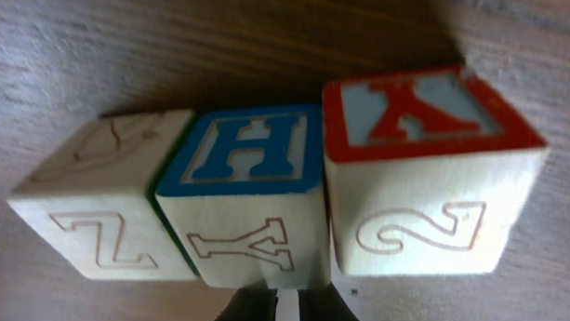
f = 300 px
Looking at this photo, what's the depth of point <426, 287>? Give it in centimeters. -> 11.6 centimeters
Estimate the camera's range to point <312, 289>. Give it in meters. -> 0.068 meters
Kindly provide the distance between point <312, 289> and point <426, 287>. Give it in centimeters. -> 7.2 centimeters
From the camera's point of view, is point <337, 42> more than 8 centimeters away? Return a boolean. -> False
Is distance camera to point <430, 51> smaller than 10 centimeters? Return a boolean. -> True
